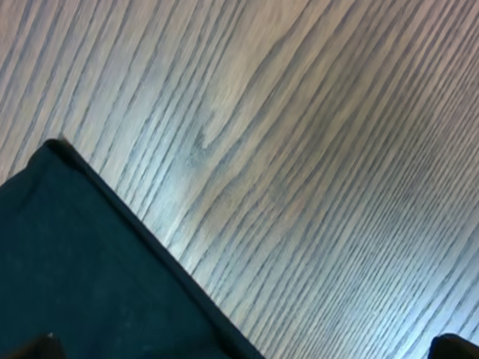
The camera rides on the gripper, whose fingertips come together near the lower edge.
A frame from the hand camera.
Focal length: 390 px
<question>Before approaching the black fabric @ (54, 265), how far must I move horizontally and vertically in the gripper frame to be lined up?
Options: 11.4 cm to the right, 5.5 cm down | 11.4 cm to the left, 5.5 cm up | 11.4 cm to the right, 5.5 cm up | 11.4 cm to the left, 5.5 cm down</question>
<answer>11.4 cm to the left, 5.5 cm down</answer>
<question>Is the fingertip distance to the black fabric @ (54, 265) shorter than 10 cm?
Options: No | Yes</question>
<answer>No</answer>
